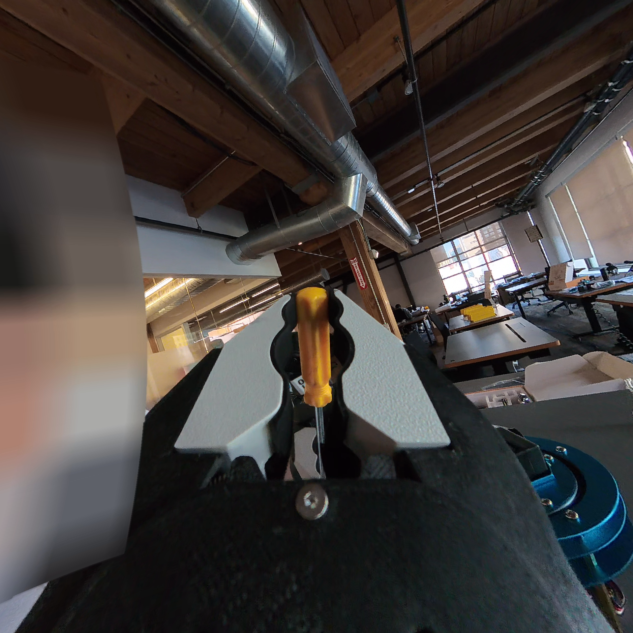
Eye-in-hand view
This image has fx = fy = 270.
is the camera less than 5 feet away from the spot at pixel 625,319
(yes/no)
no
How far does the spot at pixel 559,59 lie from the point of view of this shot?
Around 10.1 feet.
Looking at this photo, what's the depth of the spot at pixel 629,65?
9.5 feet or so.
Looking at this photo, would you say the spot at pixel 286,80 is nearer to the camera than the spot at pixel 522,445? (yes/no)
no
